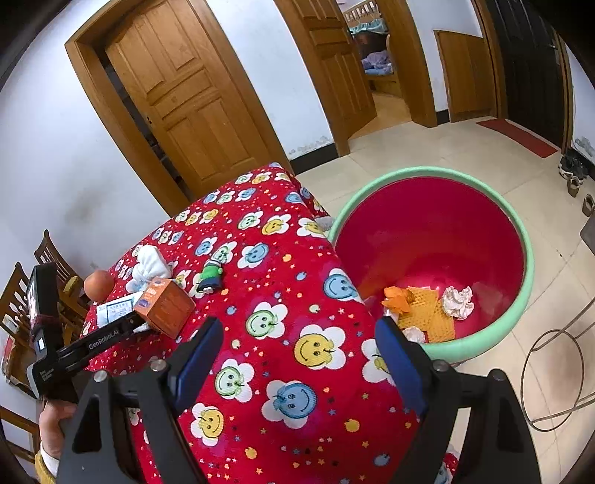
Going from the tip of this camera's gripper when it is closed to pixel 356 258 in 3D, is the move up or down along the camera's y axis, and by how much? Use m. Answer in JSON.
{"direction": "up", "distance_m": 0.037}

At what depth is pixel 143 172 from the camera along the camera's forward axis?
1.246 meters

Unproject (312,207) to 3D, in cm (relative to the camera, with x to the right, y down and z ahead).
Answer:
(3.1, -11.3, 50.1)

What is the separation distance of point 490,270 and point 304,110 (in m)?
1.426

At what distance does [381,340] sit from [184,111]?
186.8 cm

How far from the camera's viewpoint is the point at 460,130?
4.258 ft

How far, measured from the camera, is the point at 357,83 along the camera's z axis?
1585 millimetres

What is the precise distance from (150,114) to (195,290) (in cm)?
185.8

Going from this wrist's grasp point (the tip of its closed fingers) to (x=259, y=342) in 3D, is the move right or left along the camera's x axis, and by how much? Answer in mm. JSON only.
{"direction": "left", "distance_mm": 32}

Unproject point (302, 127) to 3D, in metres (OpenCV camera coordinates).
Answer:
(0.031, -0.872, 1.335)

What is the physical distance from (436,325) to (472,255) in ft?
0.458

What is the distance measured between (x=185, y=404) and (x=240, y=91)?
1.509 m

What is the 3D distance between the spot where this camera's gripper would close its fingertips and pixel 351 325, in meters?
0.048

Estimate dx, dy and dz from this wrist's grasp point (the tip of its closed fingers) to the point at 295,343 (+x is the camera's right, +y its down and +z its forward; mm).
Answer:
(-3, 27, 33)

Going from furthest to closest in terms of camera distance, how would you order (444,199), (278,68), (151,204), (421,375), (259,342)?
(151,204)
(278,68)
(444,199)
(259,342)
(421,375)

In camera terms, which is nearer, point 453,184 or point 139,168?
point 453,184

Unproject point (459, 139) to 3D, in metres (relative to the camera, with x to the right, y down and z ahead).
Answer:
(1.204, -0.890, 1.217)

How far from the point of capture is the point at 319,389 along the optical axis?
0.133 metres

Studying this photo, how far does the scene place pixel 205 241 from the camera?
0.314 m

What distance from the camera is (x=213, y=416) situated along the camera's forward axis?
0.139 meters

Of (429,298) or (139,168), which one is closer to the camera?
(429,298)

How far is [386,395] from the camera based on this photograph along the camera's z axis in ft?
0.371

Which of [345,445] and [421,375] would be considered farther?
[345,445]

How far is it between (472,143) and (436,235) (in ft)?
5.143

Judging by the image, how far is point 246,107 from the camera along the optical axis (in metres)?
1.255

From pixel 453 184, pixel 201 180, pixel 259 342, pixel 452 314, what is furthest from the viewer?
pixel 201 180

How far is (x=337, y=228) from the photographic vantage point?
279mm
